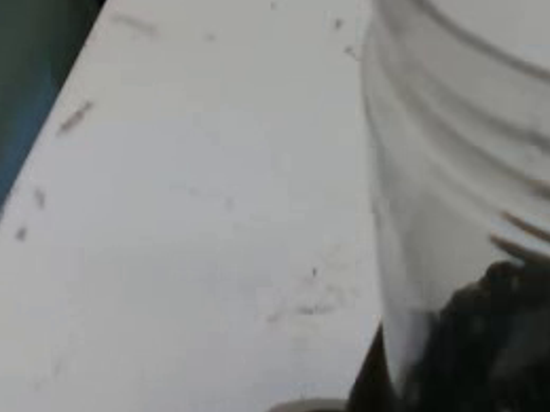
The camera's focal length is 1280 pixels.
lens-to-point at (x=216, y=138) distance: 16.6in
the point at (x=206, y=178) camera range: 16.1in
the point at (x=233, y=140) distance from lens: 16.5in
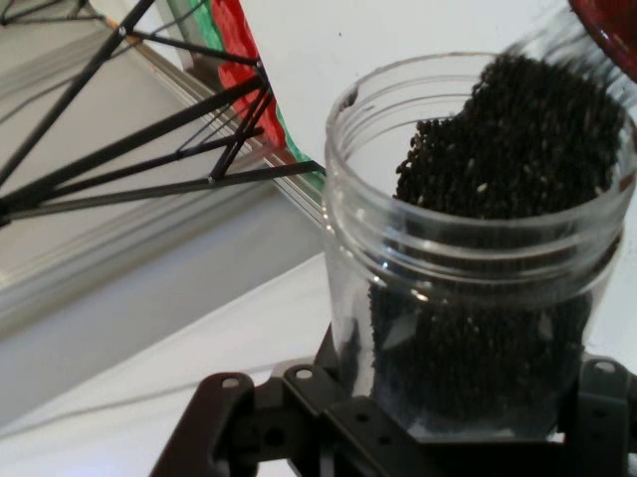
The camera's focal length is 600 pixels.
lens-to-point at (x=203, y=28) distance: 44.6in
the point at (x=127, y=198) camera range: 30.7in
the point at (x=59, y=423) distance from lens: 31.7in
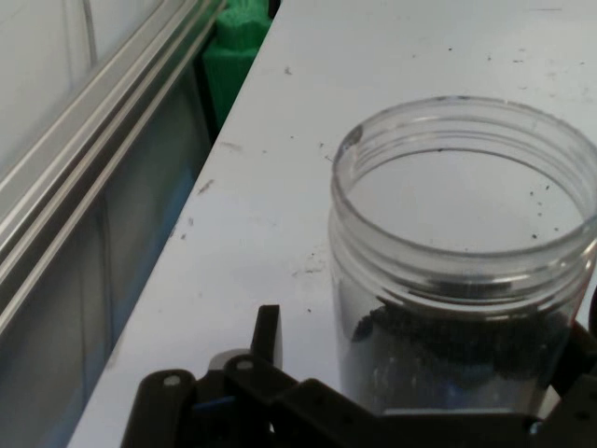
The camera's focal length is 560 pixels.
lens-to-point at (x=298, y=180) distance: 16.8in
the point at (x=319, y=366) camera range: 12.0in
the point at (x=136, y=53) distance from lens: 25.2in
